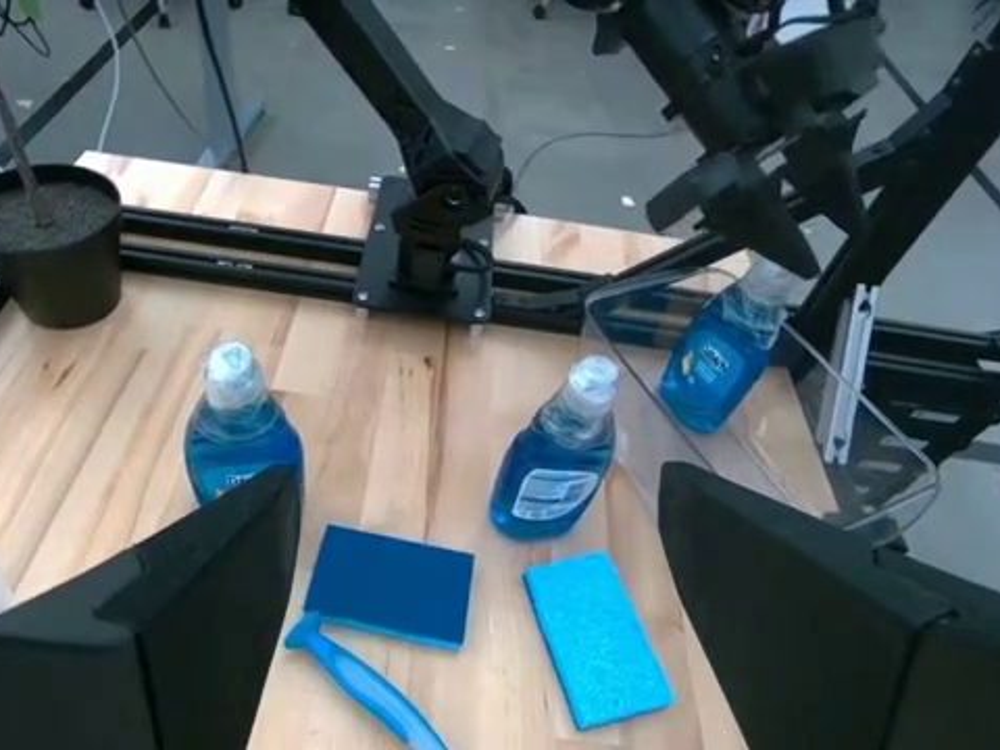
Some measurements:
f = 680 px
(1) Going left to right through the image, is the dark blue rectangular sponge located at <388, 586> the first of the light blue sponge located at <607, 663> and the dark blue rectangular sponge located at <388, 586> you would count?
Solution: Yes
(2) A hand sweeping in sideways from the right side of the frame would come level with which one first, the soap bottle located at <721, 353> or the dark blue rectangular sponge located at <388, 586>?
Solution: The soap bottle
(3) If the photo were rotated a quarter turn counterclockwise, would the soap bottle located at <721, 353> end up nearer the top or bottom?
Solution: Top
